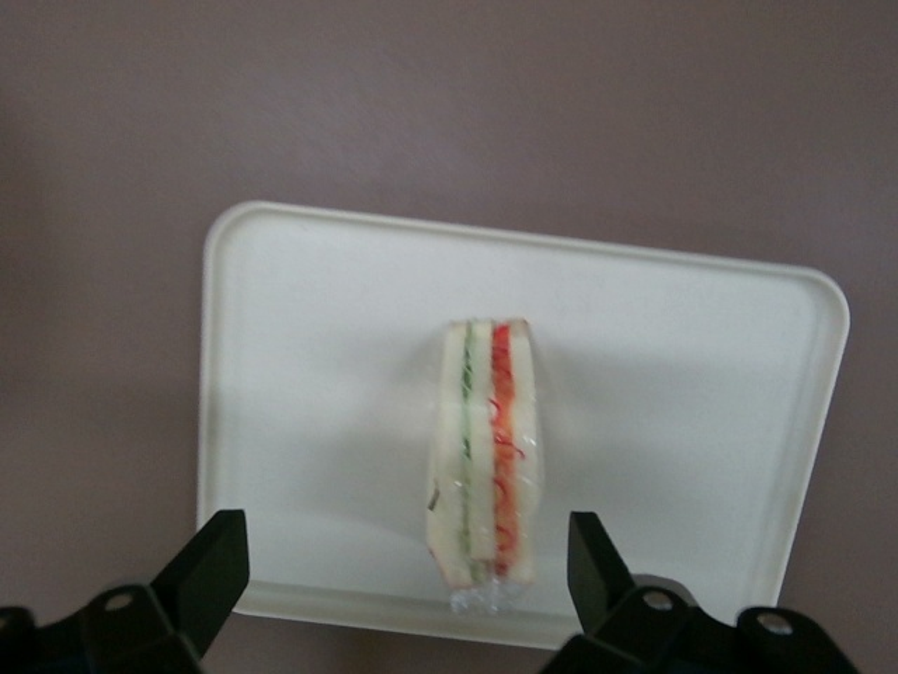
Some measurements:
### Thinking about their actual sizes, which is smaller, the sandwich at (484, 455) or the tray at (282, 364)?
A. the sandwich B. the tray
A

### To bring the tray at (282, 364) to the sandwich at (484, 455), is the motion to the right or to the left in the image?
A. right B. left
A

